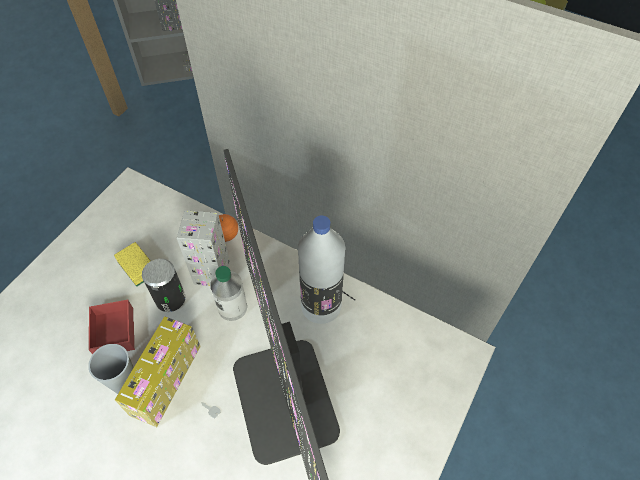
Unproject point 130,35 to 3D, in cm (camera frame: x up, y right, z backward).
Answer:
(98.0, -90.8, -271.7)

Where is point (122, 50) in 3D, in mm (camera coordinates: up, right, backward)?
(1032, -1075, -3088)

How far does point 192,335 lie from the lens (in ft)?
3.687

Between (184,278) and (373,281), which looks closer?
(184,278)

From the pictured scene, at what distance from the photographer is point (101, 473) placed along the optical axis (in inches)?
41.25

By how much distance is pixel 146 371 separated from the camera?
105.4cm

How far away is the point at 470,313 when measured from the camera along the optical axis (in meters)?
1.741

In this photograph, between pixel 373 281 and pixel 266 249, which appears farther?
pixel 373 281

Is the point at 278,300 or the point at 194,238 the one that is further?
the point at 278,300

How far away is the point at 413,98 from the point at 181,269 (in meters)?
0.641

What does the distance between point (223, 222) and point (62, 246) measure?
38.8 cm

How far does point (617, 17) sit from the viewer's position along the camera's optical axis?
316.9 cm

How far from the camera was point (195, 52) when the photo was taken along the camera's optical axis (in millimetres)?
1488

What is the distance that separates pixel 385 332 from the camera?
3.956 ft

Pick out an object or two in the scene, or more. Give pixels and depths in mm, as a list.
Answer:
- can (163,285): 1137 mm
- box (202,245): 1130 mm

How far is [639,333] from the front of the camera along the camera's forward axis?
2.154 metres

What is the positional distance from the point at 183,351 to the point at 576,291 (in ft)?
5.663

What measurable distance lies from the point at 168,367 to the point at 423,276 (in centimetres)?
90.2
